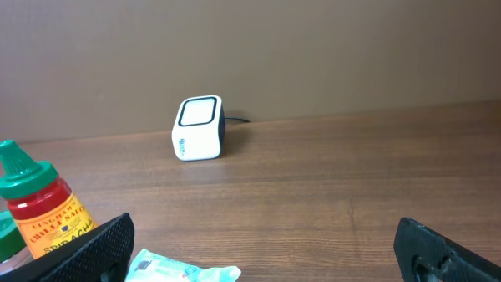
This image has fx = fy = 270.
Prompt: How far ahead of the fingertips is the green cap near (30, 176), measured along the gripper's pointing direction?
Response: 0.117m in the pointing direction.

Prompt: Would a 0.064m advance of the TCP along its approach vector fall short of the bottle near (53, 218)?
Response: yes

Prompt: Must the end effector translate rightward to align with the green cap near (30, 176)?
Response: no

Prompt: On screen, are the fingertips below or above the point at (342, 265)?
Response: In the photo, the fingertips are above the point at (342, 265).

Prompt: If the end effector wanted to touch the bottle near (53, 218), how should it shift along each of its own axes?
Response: Go 0.187m left, 0.097m down and 0.109m forward.

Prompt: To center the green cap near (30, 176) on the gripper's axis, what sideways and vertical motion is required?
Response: Go 0.199m left and 0.058m down.

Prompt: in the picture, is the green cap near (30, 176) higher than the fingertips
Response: Yes.

